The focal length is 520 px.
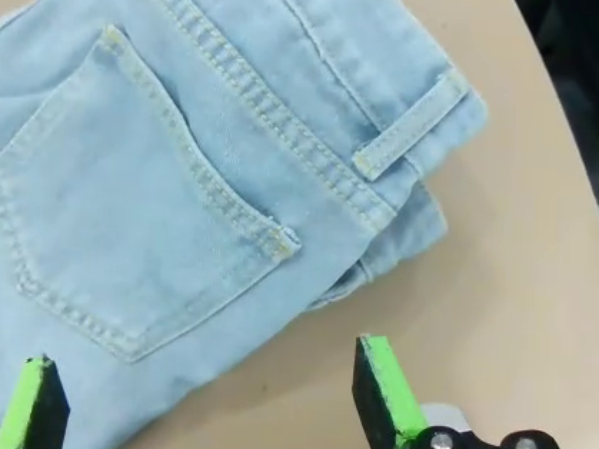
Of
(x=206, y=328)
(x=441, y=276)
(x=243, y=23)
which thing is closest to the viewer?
(x=243, y=23)

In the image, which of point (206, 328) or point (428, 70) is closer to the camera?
point (428, 70)

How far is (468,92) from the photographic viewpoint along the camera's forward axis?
0.639 feet

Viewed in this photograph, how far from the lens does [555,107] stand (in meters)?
0.254

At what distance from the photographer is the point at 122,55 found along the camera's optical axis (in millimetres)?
206

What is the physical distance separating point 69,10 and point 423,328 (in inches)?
9.07

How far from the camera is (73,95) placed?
21.3 centimetres

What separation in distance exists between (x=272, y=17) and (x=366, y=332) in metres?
0.154

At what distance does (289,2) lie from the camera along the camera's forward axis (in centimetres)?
19.2

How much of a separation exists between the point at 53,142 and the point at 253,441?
0.178m

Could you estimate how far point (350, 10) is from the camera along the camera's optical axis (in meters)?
0.193

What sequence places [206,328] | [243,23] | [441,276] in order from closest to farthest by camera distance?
[243,23] → [206,328] → [441,276]

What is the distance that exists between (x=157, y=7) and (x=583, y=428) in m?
0.322

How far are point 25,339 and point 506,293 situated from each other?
0.821 ft

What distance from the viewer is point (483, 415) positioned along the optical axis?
0.261 m

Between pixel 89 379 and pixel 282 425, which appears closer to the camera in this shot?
pixel 89 379

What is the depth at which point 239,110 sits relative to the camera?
0.639ft

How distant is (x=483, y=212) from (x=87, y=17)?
0.212m

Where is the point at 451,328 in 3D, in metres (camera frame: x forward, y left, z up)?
(0.256, -0.078, -0.053)

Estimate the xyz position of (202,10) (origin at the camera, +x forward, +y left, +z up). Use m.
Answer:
(0.191, 0.039, 0.085)

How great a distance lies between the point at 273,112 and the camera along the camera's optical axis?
0.638 ft

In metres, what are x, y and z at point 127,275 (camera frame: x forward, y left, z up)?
(0.230, 0.079, -0.023)

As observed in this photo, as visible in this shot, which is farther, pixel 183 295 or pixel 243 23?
pixel 183 295
